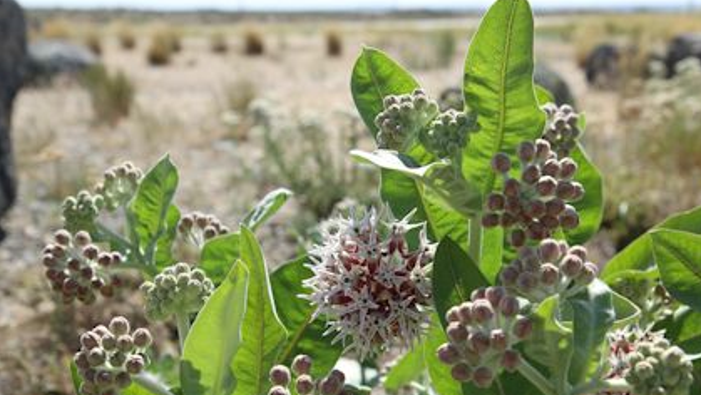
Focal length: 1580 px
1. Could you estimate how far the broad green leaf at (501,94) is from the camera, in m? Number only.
0.768
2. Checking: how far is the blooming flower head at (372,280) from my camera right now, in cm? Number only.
76.3
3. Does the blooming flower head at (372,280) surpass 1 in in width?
Yes
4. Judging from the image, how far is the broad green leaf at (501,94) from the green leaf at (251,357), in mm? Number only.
175
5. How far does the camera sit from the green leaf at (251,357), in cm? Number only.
76.2
